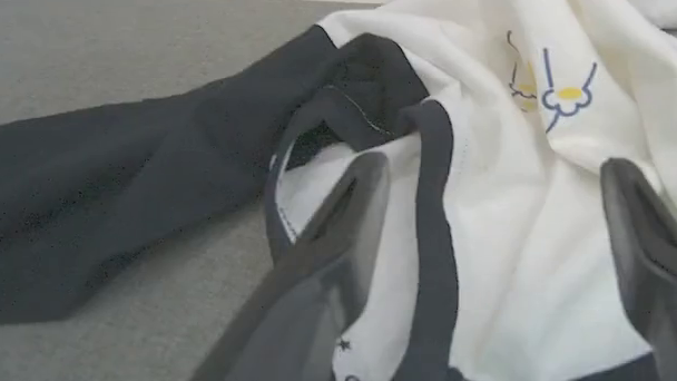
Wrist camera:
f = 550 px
Looking at this photo, what's the depth of the surface at <621, 368>? Use cm. Answer in JSON. -> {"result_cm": 14.5}
Tell me: the surface at <576, 252> or the surface at <121, 38>, which is nearer the camera? Answer in JSON. -> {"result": "surface at <576, 252>"}
how far away is the surface at <621, 368> from the surface at <121, 38>
Use cm. Answer in JSON. -> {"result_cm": 35.4}
Next, the distance between the surface at <360, 116> and the surface at <576, 252>. Use cm. Answer in JSON. -> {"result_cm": 10.1}
